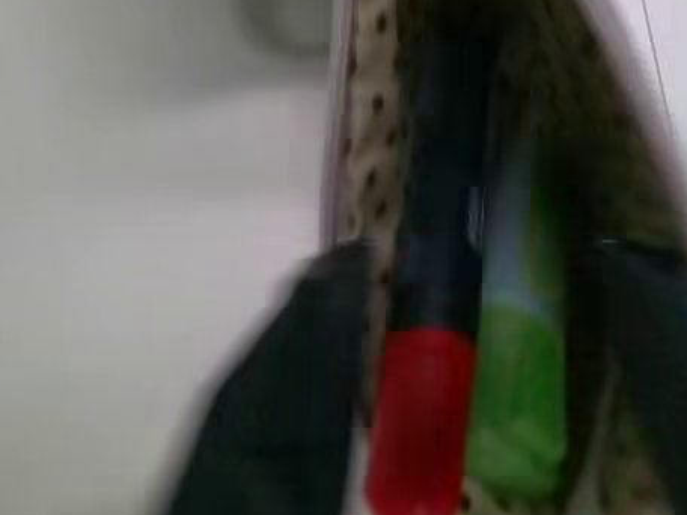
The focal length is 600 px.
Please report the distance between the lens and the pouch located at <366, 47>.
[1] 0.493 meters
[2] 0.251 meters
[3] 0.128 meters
[3]
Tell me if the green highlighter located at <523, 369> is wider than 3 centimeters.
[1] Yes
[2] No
[2]
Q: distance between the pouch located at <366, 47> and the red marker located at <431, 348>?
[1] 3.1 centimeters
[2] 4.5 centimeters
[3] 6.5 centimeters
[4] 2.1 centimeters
[3]
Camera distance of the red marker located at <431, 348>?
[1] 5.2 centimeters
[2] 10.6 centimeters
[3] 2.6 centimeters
[2]
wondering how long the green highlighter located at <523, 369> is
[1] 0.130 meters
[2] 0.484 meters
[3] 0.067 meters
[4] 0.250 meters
[3]
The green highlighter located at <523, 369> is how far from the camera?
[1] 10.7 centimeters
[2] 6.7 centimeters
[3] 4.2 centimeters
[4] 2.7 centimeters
[1]
